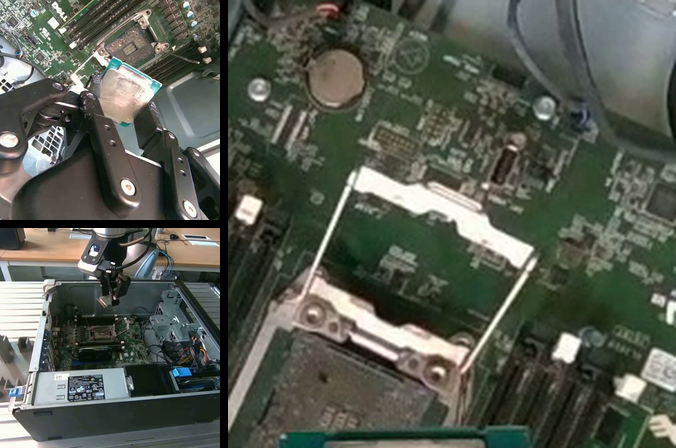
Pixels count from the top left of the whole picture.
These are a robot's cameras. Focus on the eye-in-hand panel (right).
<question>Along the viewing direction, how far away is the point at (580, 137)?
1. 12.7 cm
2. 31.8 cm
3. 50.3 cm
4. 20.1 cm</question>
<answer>2</answer>
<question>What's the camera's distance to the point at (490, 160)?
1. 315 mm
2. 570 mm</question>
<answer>1</answer>
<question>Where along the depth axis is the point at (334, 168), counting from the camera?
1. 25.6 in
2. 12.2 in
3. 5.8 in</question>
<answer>2</answer>
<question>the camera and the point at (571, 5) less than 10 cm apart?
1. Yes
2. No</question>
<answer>2</answer>
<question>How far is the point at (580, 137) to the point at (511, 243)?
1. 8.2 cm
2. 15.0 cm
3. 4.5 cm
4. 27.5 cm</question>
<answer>3</answer>
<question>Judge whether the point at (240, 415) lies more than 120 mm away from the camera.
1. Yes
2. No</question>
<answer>1</answer>
